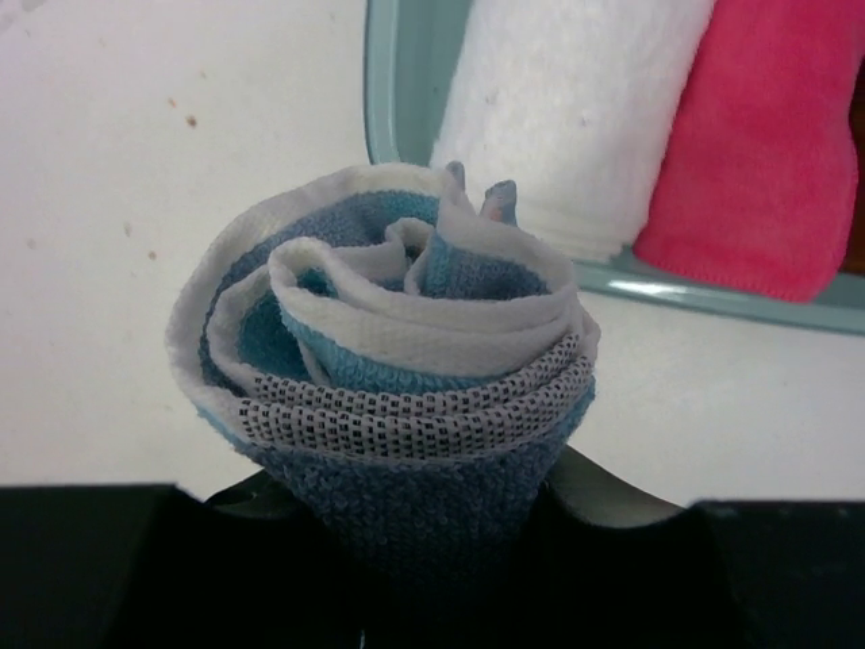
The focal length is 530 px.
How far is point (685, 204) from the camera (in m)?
0.275
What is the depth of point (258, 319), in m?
0.089
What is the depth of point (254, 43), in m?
0.361
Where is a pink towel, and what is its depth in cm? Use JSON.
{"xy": [754, 192], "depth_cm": 25.8}
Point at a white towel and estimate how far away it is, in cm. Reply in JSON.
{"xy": [565, 88], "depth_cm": 23.3}
